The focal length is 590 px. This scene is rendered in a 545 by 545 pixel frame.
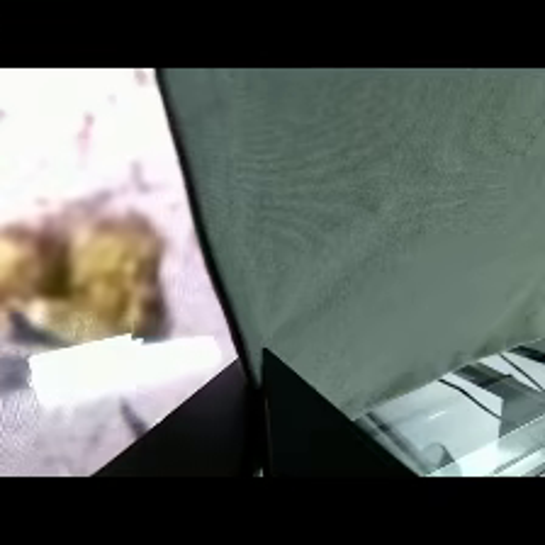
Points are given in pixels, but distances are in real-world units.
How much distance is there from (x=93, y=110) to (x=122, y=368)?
9.2 centimetres

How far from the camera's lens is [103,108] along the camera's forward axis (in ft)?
0.520

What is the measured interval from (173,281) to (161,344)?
0.085ft

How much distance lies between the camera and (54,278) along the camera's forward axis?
6.97 inches

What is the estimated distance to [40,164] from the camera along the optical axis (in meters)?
0.158

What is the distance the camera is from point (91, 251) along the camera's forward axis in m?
0.178

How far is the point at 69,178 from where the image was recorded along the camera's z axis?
16.4cm

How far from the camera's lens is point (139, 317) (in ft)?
0.654

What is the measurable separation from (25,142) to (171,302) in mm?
73

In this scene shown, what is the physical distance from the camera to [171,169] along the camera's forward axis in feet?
0.582

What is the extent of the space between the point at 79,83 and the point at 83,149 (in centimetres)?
1.8

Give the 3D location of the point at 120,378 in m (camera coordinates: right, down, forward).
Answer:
(-0.048, 0.034, 0.208)

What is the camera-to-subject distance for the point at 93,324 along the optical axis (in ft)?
0.630

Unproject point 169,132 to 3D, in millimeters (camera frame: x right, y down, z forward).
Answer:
(-25, -44, 171)

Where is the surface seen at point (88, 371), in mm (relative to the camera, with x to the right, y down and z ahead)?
(-57, 31, 201)

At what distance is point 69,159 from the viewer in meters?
0.161

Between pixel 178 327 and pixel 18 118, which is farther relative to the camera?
pixel 178 327

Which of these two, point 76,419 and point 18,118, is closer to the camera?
point 18,118

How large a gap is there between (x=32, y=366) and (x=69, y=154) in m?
0.072
